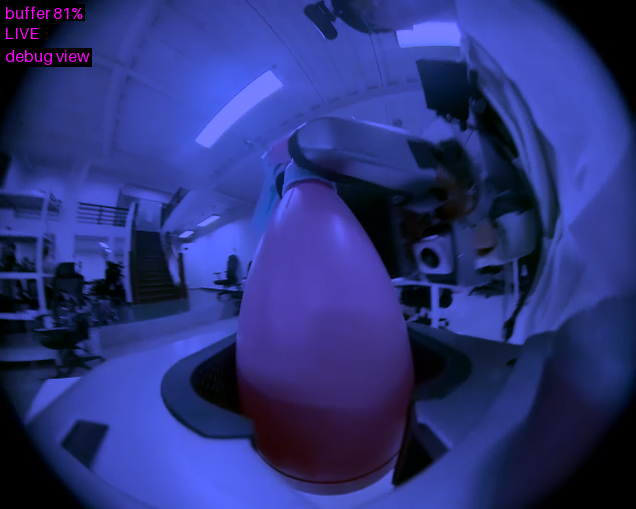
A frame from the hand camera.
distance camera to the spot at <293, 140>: 6.8 centimetres.
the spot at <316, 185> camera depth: 8.0 centimetres.
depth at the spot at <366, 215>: 10.5 centimetres.
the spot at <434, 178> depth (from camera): 7.1 centimetres.
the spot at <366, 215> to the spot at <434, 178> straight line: 5.1 centimetres.
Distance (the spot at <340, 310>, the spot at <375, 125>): 9.4 centimetres.
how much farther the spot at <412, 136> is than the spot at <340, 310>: 2.0 centimetres.
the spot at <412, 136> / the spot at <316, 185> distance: 6.9 centimetres.
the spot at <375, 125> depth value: 6.5 centimetres.
